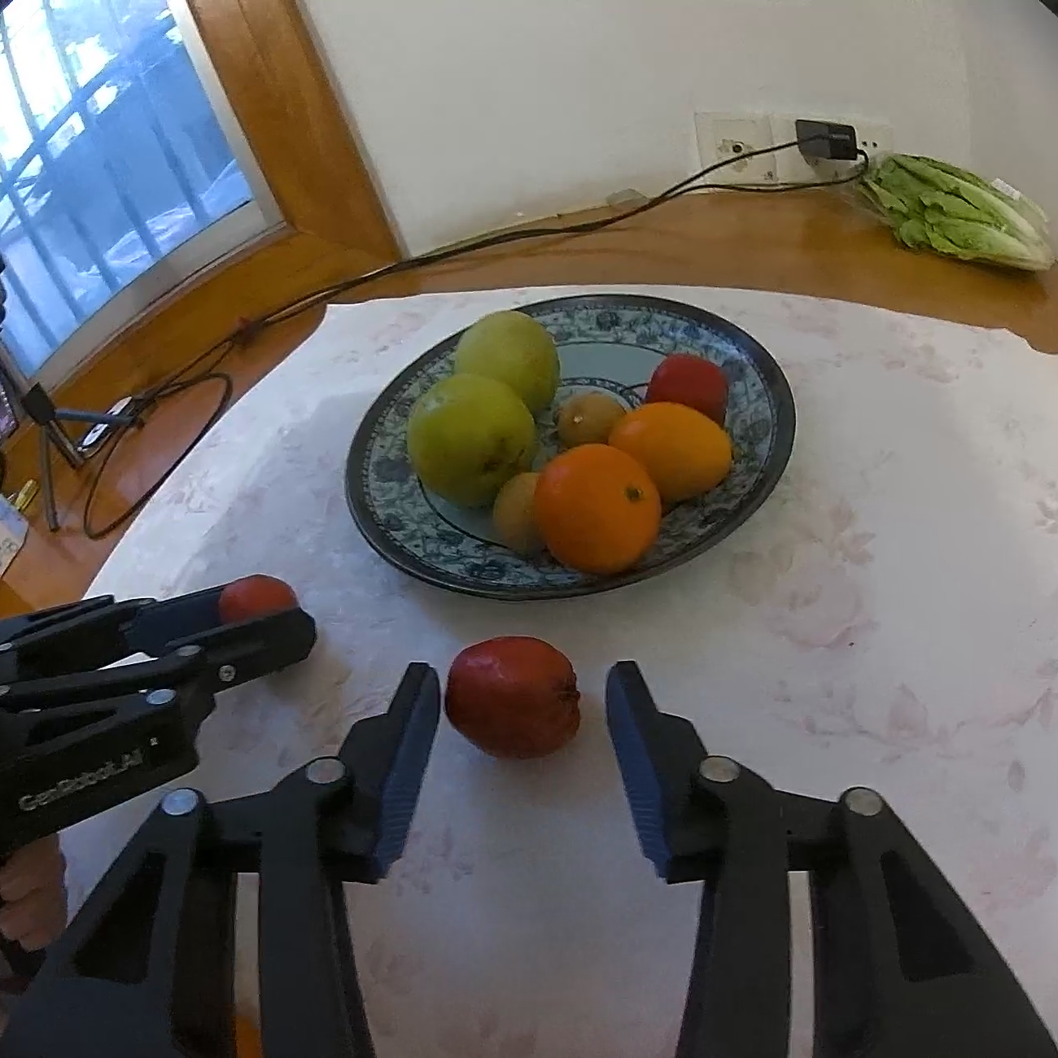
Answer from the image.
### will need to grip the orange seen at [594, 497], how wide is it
about 3 cm

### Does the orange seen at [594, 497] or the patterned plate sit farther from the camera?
the patterned plate

